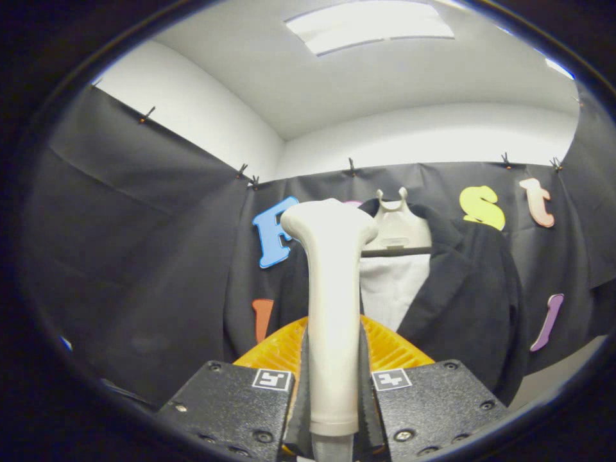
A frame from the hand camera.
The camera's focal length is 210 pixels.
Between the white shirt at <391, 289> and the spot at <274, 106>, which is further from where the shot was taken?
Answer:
spot at <274, 106>
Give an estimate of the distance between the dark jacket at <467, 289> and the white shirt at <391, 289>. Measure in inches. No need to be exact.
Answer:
5
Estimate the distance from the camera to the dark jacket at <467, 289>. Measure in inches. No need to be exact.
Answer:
9
